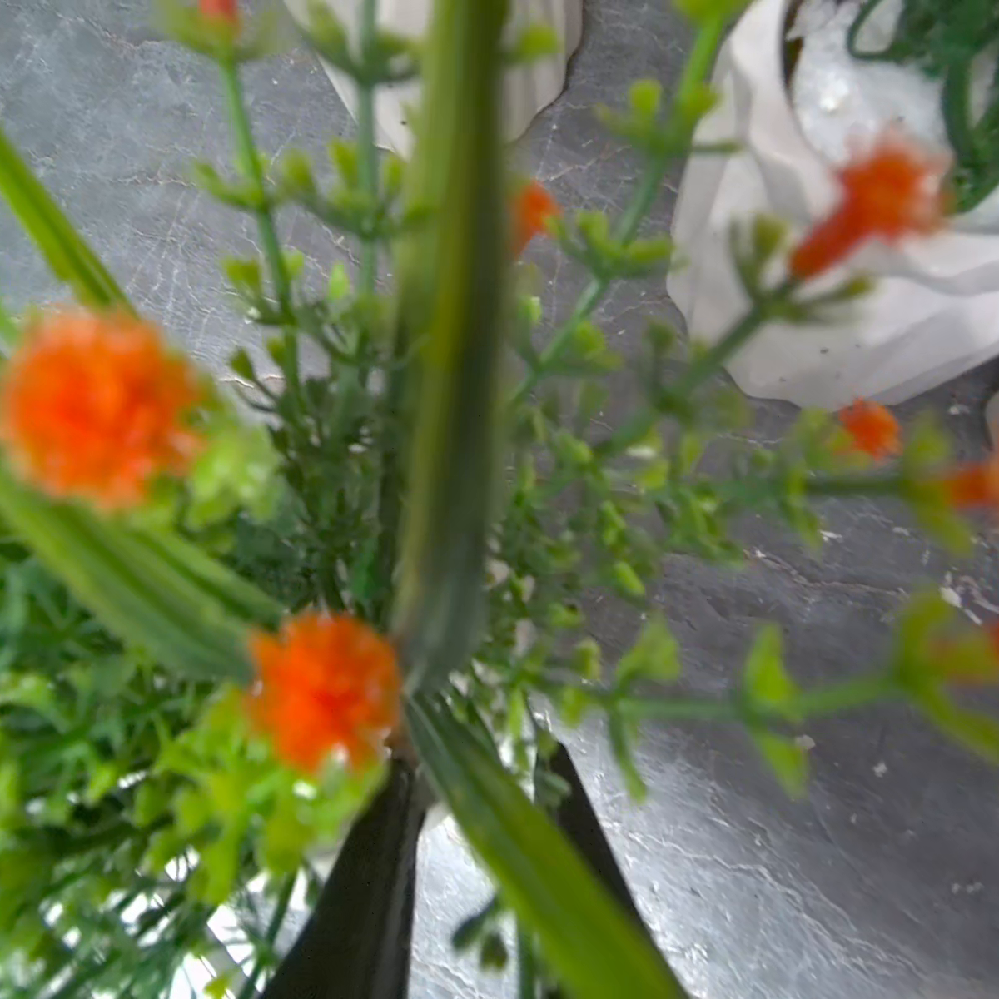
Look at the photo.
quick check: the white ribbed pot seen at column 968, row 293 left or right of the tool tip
For the white ribbed pot seen at column 968, row 293, it's right.
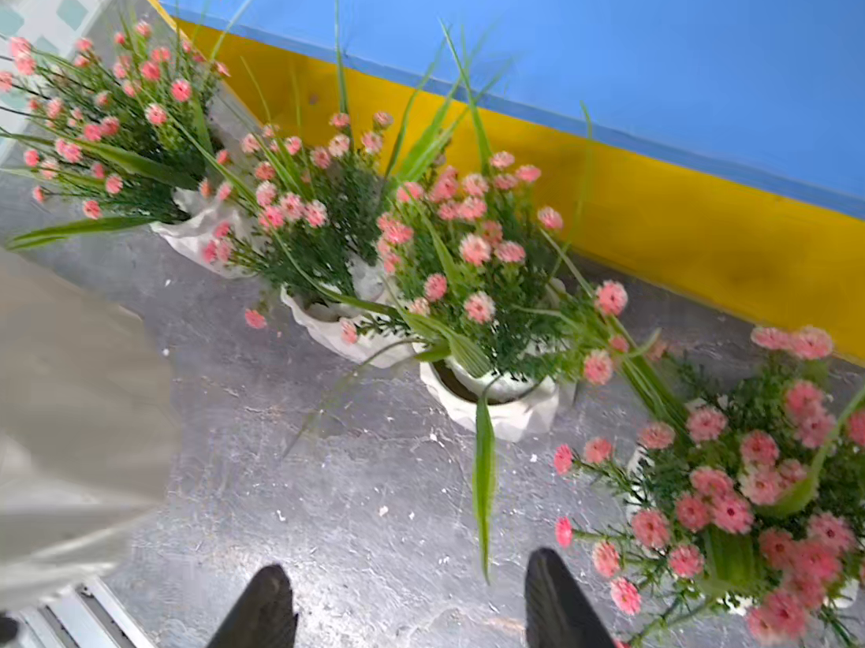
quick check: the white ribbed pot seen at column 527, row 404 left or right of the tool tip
For the white ribbed pot seen at column 527, row 404, it's right.
